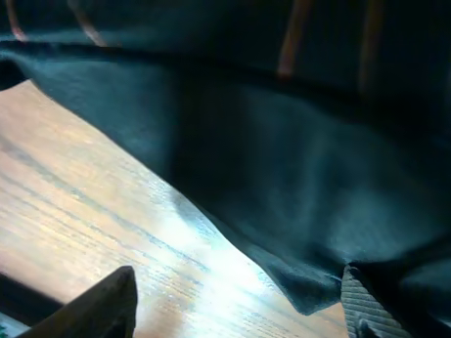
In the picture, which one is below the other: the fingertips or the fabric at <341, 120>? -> The fingertips
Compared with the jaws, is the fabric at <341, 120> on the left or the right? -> Right
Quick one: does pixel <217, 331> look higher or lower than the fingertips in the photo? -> Lower
